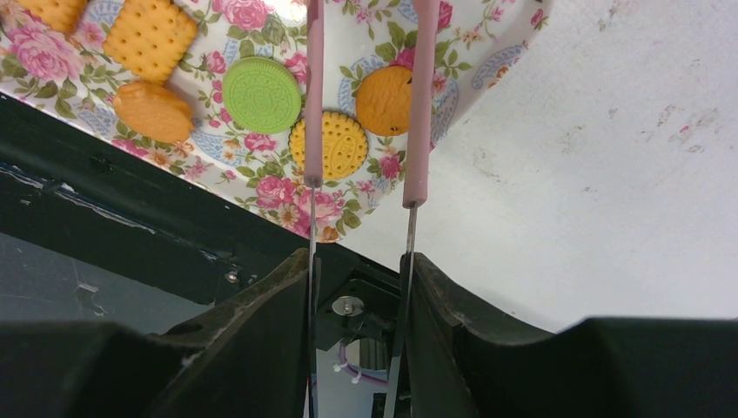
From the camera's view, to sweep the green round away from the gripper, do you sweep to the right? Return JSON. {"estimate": "no"}
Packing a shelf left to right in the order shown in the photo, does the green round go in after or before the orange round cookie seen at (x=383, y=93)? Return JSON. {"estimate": "before"}
